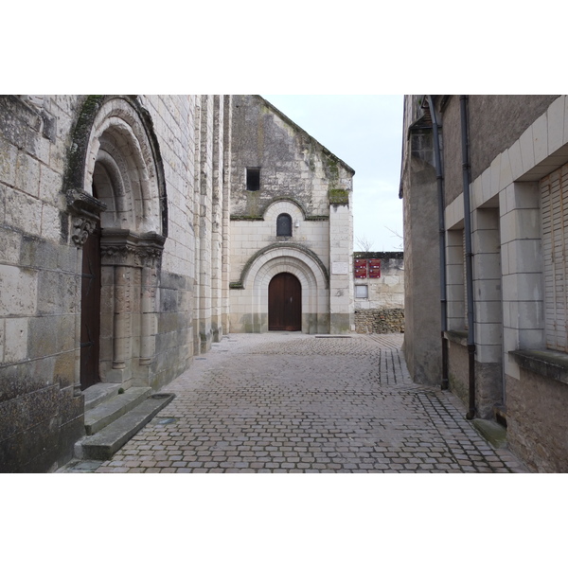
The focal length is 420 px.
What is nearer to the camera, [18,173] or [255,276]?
[18,173]

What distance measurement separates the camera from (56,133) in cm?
345

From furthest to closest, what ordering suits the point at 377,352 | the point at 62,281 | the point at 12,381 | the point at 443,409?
the point at 377,352 > the point at 443,409 > the point at 62,281 > the point at 12,381

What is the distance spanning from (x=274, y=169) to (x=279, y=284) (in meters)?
4.38

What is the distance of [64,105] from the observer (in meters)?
3.57

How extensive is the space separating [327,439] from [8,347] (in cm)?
282

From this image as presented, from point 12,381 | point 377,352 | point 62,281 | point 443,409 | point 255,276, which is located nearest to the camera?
point 12,381

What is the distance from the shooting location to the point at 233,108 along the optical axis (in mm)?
16219

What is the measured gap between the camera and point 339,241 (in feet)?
50.1

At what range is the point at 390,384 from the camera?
6.54 m

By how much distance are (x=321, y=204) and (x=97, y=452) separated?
13.3 metres

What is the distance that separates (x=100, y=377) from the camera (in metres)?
5.24

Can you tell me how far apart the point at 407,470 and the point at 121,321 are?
3.80m

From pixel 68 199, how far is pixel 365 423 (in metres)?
3.68

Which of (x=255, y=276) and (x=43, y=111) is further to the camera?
(x=255, y=276)

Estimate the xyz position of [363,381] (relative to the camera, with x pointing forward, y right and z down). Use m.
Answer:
(6.82, 1.30, 1.58)

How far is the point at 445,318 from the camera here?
613cm

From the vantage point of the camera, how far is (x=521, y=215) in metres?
3.54

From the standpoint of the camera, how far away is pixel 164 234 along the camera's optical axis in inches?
241

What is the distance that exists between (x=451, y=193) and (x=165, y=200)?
4.08 m

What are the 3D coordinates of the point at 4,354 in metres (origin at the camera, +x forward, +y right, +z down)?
(2.84, -1.90, 0.48)

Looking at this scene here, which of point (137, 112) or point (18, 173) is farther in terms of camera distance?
point (137, 112)

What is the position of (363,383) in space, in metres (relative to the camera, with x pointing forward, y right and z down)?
(6.60, 1.26, 1.57)
